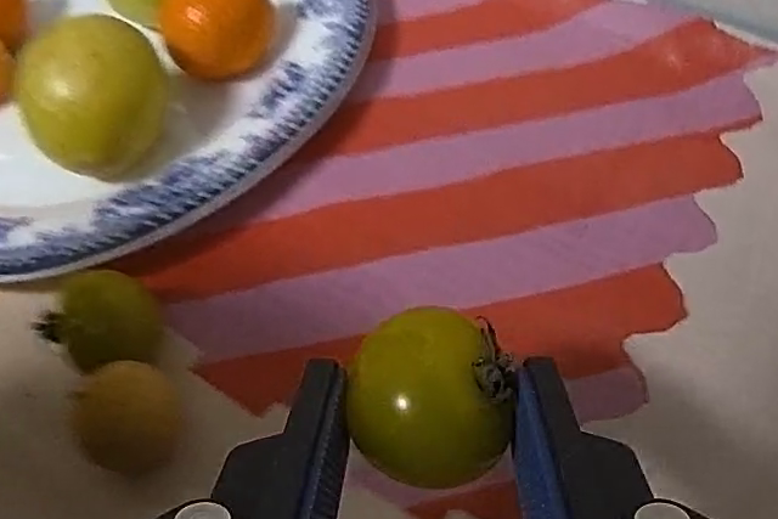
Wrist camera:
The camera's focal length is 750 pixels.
Relative to the brownish round fruit at (128, 416), how far left/right, up/down and forward/back is the green tomato at (428, 393), using the camera's directions?
[a] right by 0.07 m / down by 0.02 m / back by 0.04 m [b] left by 0.07 m / down by 0.02 m / back by 0.04 m [c] right by 0.07 m / up by 0.02 m / back by 0.04 m [d] left by 0.07 m / up by 0.02 m / back by 0.04 m
-> [c] right by 0.07 m / up by 0.02 m / back by 0.04 m
Would the robot find the green tomato at (428, 393) too wide for its fingers, which open to 0.01 m?
[a] No [b] Yes
-> [b] Yes
